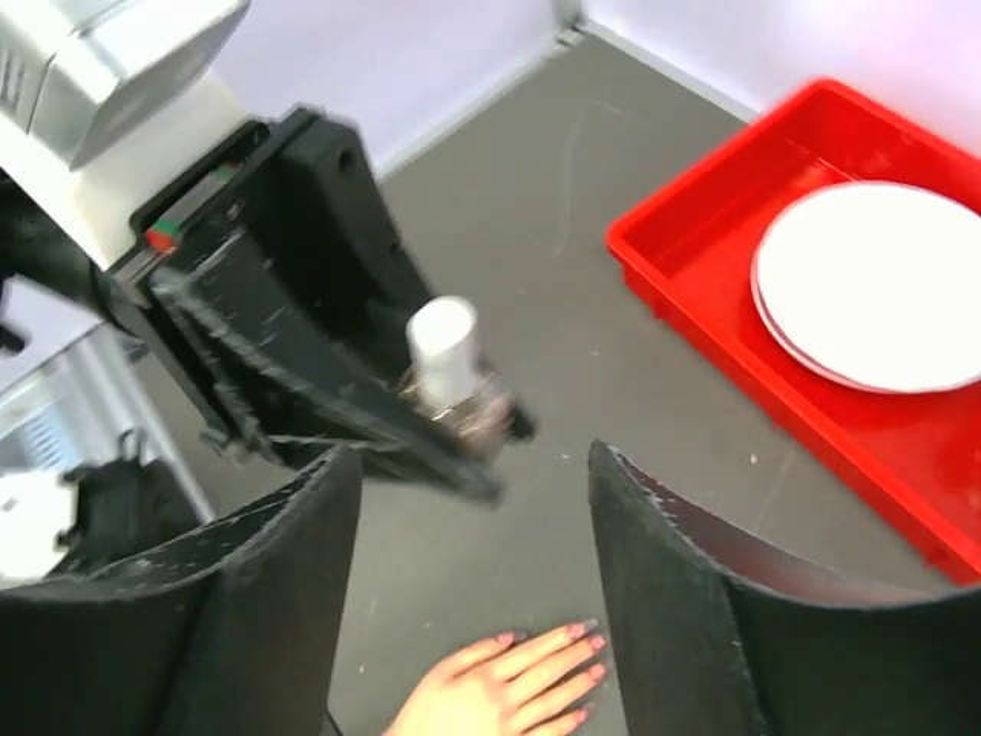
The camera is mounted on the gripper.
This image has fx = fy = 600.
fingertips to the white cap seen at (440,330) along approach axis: 3.3 cm.
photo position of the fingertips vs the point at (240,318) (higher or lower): Lower.
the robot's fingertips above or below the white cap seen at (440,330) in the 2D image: Below.
